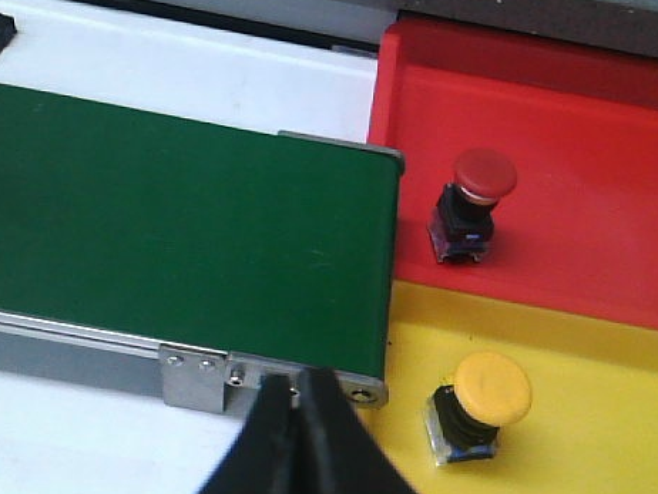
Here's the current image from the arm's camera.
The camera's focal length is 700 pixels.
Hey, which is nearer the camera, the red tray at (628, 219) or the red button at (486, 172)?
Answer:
the red button
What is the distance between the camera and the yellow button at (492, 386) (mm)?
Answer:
338 millimetres
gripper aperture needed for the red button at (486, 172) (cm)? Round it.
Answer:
4 centimetres
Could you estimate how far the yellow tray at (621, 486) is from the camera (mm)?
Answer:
389 millimetres
